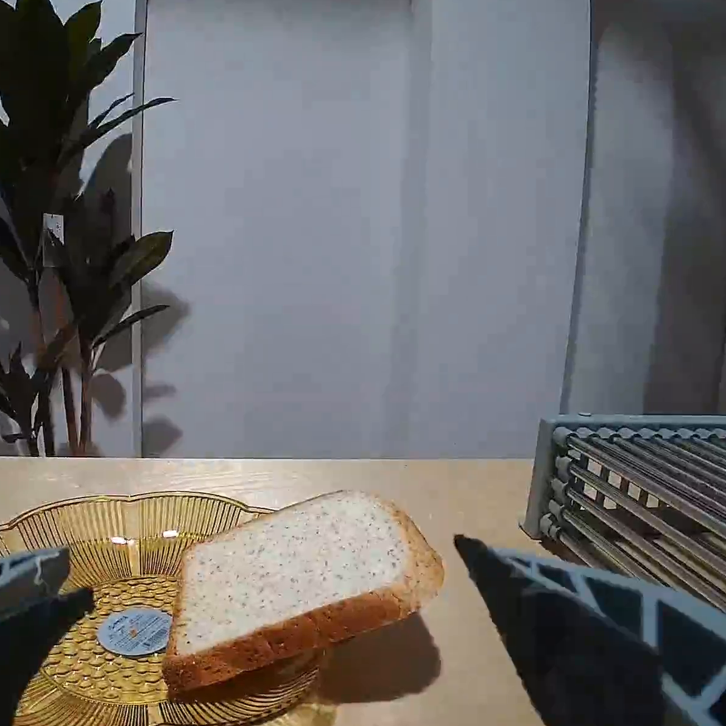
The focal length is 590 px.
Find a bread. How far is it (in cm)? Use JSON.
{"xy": [321, 570], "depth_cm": 28.2}
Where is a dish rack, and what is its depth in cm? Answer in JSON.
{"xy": [701, 545], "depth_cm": 26.2}
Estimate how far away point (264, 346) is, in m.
1.840
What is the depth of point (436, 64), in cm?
154.2
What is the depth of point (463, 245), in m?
1.644
